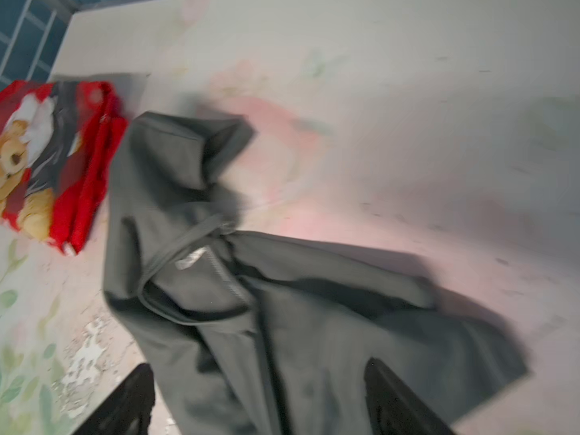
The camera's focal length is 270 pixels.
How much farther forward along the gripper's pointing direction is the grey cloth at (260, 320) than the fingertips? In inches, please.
about 4.2 inches
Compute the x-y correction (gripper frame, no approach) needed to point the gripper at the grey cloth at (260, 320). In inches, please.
0.3 inches right; 3.5 inches down
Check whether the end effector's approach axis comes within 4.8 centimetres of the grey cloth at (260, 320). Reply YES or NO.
NO
